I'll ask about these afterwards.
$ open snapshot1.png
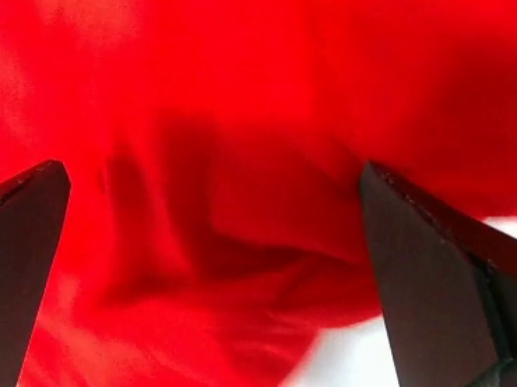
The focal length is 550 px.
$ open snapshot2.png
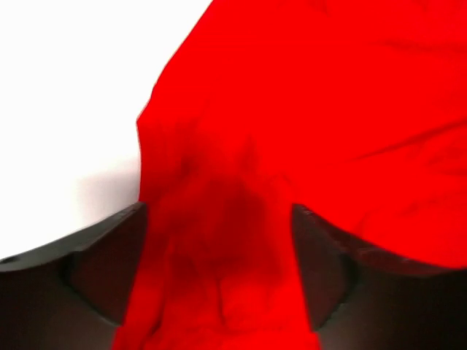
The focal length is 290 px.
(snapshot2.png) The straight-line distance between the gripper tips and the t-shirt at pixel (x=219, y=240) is 8.5 cm.
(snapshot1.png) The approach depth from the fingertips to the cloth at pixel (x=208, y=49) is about 2.4 cm.
